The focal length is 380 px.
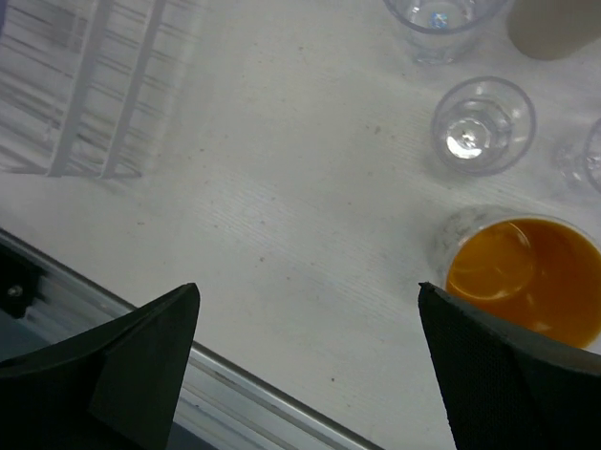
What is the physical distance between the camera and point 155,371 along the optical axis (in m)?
0.107

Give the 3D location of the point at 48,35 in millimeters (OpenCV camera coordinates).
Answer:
(-266, -200, 402)

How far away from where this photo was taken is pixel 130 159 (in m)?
0.391

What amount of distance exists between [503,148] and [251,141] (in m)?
0.216

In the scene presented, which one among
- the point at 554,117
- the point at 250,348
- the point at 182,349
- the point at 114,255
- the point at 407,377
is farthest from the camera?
the point at 114,255

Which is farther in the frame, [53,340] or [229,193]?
[53,340]

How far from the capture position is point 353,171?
1.086 ft

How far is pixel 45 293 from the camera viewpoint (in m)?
0.436

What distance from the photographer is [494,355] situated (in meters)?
0.086

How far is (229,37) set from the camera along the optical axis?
1.148 feet

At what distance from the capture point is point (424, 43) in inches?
12.04

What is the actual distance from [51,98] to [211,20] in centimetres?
20.2

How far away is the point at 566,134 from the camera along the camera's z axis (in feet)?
0.930

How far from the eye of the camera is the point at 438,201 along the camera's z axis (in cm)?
31.4

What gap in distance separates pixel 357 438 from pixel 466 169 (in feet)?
0.878

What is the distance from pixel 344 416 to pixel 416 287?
144 millimetres

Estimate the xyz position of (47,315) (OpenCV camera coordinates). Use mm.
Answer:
(-294, 106, 437)

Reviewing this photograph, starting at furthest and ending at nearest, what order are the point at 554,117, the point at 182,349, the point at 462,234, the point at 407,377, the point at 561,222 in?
1. the point at 407,377
2. the point at 554,117
3. the point at 462,234
4. the point at 561,222
5. the point at 182,349

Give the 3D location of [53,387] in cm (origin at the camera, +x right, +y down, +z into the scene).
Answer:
(-4.3, 2.9, 6.6)

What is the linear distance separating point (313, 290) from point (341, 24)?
0.236 meters

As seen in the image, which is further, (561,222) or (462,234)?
(462,234)

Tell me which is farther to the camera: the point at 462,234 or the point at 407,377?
the point at 407,377

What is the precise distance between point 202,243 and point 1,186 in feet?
0.874
